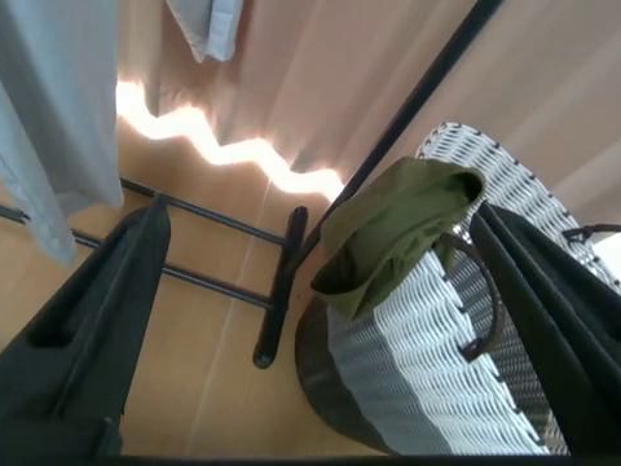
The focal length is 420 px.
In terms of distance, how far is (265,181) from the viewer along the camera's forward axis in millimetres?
983

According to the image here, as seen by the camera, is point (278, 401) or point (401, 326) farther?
point (278, 401)

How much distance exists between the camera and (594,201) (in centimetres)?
97.1

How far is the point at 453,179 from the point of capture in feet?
1.467

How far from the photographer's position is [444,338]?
0.475 m

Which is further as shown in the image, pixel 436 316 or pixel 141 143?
pixel 141 143

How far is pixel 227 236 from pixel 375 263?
1.557 feet

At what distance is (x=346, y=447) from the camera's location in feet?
2.547

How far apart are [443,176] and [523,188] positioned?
1.024 feet

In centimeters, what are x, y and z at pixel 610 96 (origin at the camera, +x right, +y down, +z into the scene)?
(56.0, -25.6, 79.5)

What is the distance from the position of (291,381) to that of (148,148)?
0.580m

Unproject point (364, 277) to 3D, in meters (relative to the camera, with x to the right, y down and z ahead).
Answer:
(0.063, 0.052, 0.489)

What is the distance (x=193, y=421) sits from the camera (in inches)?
27.46

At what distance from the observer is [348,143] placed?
1050 mm

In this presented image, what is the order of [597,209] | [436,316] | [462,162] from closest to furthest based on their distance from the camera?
[436,316] < [462,162] < [597,209]

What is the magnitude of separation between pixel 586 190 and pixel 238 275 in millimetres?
795

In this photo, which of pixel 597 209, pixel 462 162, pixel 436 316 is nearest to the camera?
pixel 436 316

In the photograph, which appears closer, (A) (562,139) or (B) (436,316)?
(B) (436,316)

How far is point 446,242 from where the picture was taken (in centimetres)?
45.7

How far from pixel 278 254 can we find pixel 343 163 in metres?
0.332

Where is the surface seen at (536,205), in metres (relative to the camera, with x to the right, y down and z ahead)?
(0.364, -0.045, 0.684)

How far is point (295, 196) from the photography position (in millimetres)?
997

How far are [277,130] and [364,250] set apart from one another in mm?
634
